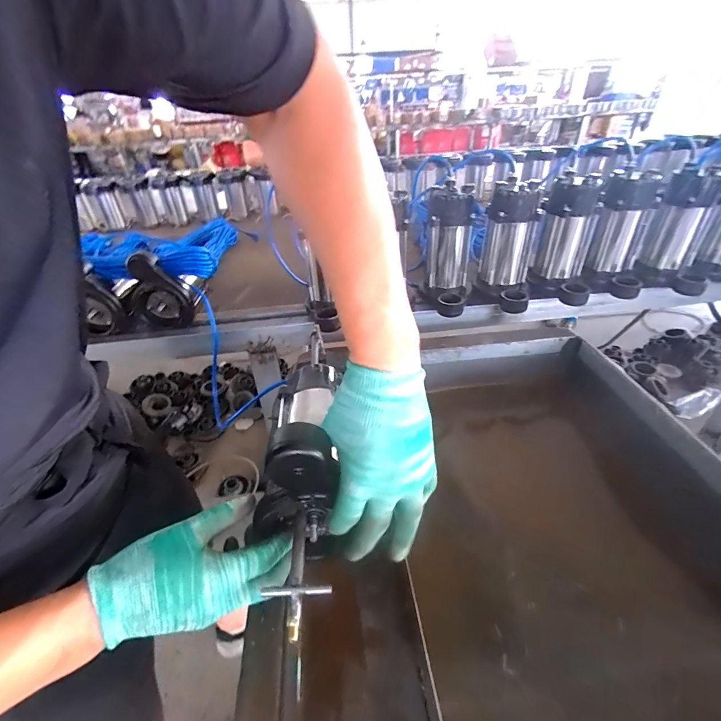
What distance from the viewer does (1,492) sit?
0.878 feet

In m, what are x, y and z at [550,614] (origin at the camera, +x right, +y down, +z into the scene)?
(0.261, 0.349, 0.501)

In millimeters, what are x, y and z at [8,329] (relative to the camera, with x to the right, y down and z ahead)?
(-204, -18, 212)

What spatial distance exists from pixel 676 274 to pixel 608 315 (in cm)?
152.2

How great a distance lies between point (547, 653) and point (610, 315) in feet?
6.87

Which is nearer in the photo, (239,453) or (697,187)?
(697,187)

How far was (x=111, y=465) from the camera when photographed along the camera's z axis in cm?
37.2

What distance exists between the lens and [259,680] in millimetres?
312

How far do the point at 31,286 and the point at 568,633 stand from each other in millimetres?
678

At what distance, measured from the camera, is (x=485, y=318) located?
2.684 ft

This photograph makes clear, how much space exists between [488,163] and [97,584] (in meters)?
1.64

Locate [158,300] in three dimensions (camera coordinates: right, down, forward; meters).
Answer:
(-0.429, -0.128, 0.775)

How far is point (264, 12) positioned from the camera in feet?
0.72

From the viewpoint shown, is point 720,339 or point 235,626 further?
point 720,339

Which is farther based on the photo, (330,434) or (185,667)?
(185,667)

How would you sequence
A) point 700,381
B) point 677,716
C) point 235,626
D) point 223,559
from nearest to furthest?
point 223,559 < point 677,716 < point 235,626 < point 700,381

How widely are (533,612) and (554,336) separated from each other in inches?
18.07

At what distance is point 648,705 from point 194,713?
1.01m

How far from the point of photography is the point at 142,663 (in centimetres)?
46.1

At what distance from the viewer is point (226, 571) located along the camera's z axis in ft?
0.97

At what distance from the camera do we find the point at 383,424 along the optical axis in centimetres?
29.6

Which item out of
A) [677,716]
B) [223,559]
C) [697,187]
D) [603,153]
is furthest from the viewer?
[603,153]

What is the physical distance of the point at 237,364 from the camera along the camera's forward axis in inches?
76.24
